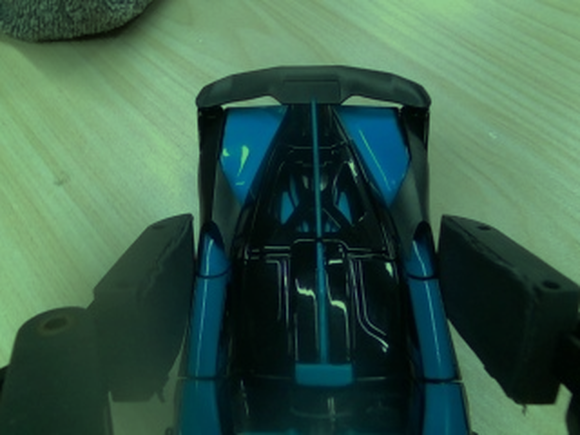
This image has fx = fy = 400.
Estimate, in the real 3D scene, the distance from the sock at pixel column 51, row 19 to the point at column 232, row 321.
16.7 centimeters
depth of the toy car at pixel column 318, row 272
8.0 centimeters
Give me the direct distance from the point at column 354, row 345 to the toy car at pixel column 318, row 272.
1.6 centimeters
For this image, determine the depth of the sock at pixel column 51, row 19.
16.8 centimeters
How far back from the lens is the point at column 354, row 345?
7.6 centimeters
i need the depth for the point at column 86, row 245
12.8 centimeters
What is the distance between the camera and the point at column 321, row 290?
7.9 centimeters
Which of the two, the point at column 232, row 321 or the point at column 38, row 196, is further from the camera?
The point at column 38, row 196
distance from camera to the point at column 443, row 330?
7.8 centimeters
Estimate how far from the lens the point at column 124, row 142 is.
14.9 centimeters
